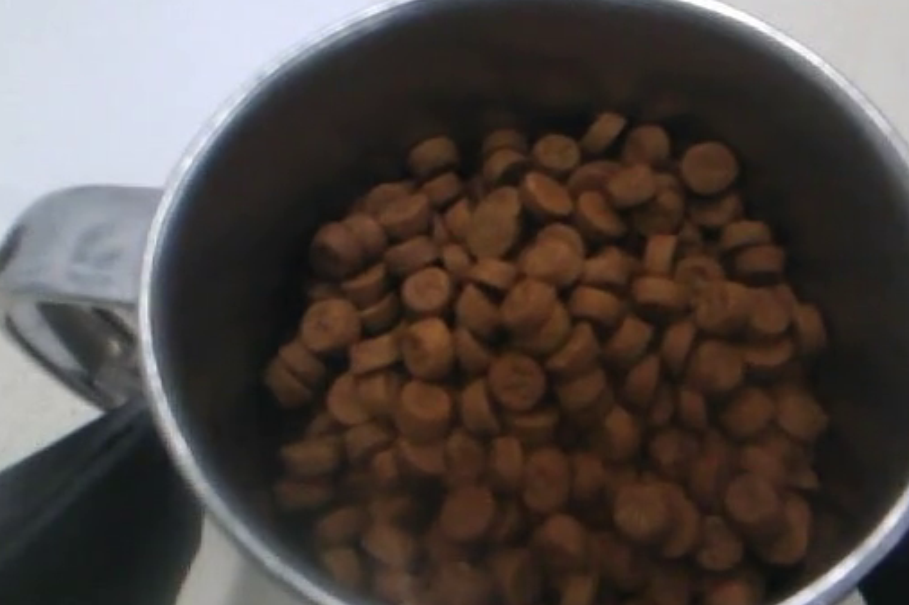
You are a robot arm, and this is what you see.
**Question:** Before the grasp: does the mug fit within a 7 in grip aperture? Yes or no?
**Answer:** yes

